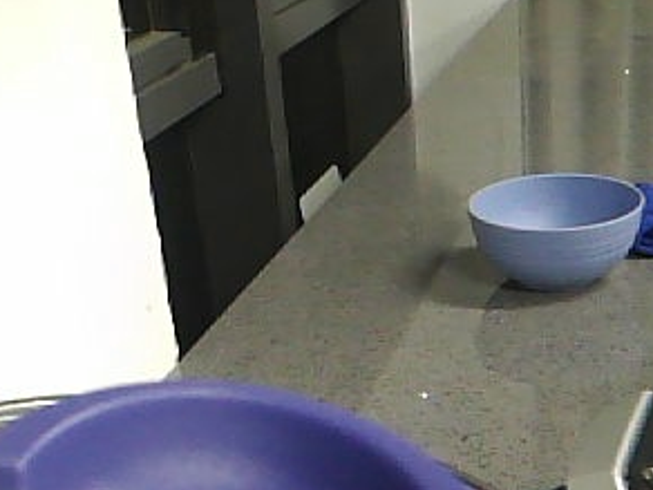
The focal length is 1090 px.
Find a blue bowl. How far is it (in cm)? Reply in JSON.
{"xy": [537, 247], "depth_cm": 89.1}
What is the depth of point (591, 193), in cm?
95.8
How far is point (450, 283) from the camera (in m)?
0.983
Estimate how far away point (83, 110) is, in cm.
75.8
